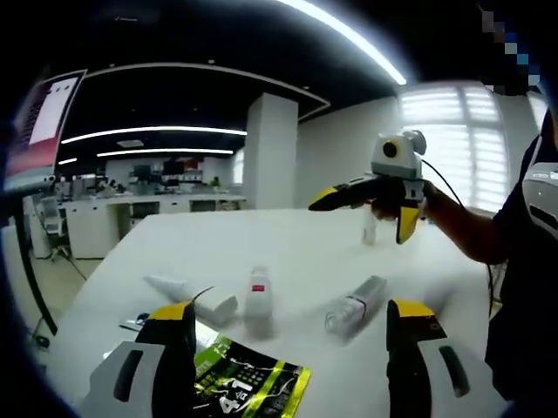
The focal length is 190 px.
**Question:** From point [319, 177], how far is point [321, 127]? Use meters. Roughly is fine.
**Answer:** 1.1

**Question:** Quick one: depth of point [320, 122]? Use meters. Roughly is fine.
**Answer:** 3.6

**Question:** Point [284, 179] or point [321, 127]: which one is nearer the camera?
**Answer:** point [284, 179]

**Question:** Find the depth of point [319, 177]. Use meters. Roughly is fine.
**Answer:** 3.7

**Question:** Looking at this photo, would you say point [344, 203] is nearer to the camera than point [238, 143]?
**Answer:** yes

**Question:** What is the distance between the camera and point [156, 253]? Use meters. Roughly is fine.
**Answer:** 0.3

